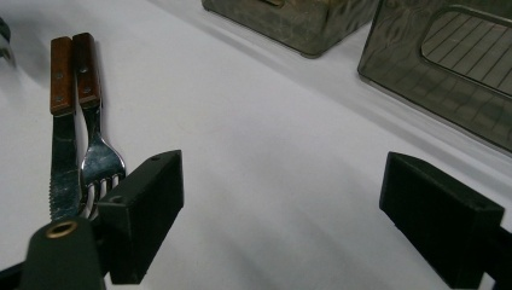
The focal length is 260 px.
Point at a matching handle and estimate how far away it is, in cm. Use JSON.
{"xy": [60, 68], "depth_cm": 20.0}
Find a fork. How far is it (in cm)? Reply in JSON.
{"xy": [102, 167], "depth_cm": 15.0}
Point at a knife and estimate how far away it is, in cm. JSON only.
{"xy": [64, 186], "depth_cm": 14.1}
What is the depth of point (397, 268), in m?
0.113
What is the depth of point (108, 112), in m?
0.183
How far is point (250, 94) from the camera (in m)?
0.189
